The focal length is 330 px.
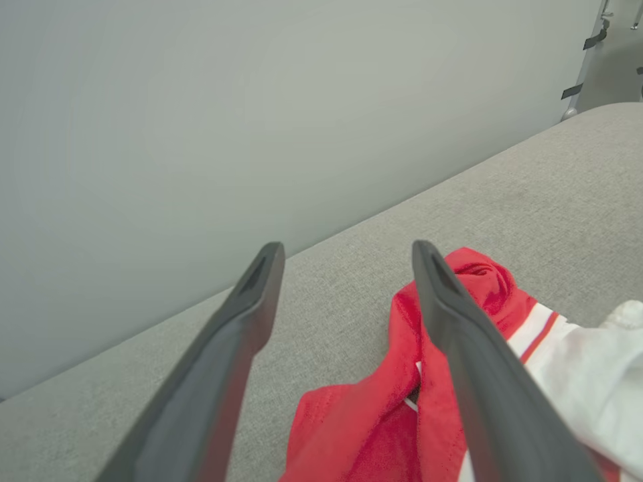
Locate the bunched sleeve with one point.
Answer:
(637, 375)

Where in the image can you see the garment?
[376, 435]

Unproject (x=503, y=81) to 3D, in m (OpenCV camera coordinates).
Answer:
(0.297, -0.262, 0.508)

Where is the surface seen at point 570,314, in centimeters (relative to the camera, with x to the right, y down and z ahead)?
(17.5, 5.2, 22.0)

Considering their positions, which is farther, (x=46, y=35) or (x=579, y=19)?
(x=579, y=19)

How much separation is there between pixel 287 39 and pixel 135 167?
0.228m

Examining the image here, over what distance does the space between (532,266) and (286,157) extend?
327 millimetres

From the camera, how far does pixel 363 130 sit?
0.471m

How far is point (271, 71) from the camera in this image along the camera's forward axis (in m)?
0.380

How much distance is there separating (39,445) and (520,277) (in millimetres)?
354

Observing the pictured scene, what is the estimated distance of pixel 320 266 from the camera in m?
0.302

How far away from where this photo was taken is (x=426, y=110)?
0.488m

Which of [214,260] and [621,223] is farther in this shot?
[214,260]

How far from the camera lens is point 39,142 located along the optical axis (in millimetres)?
318

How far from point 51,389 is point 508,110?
698mm

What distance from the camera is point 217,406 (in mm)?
65

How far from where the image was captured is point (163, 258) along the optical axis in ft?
1.491

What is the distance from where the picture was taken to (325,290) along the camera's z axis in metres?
0.276

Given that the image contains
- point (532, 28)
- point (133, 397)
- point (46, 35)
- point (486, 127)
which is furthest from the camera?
point (486, 127)
